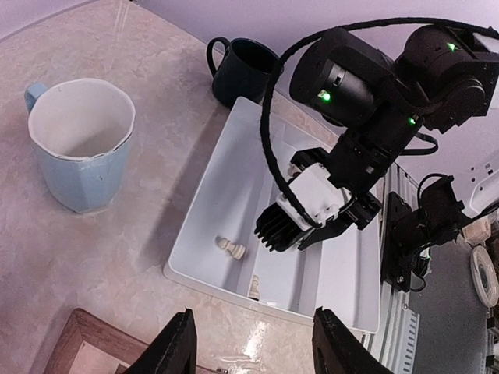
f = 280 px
Relative to where the gripper currently aims, the small black mug at x=243, y=72 lies 0.3 inches to the left and 2.9 inches up.
I need to move sideways to line up with the white-rimmed mug at x=82, y=118, and the move is 5.8 inches to the left.
In the wrist view, the vertical jog that puts the tool tip in line with the white-rimmed mug at x=82, y=118 is 2.0 inches up.
To bring the tool in line with the white plastic tray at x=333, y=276, nudge it right.
Seen from the camera, the small black mug at x=243, y=72 lies at a depth of 13.9 inches.
